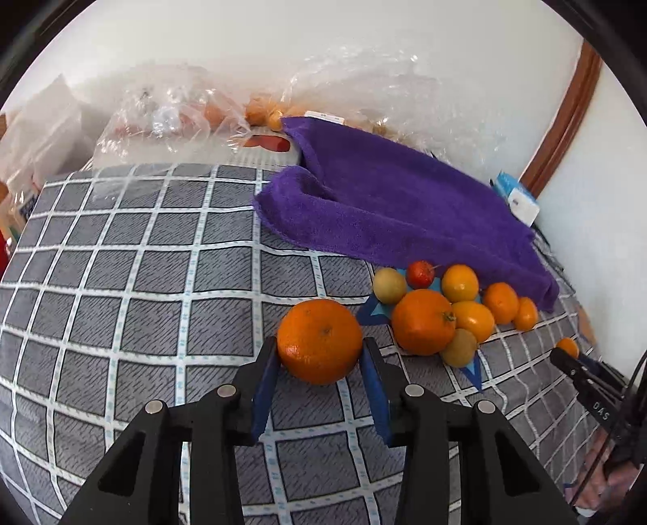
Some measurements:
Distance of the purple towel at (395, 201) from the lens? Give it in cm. 25.0 centimetres
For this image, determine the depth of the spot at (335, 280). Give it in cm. 16.9 centimetres
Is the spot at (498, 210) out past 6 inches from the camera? Yes
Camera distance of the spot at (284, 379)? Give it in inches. 4.7 inches
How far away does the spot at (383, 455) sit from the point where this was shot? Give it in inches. 4.1 inches
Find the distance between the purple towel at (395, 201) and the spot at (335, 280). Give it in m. 0.137 metres
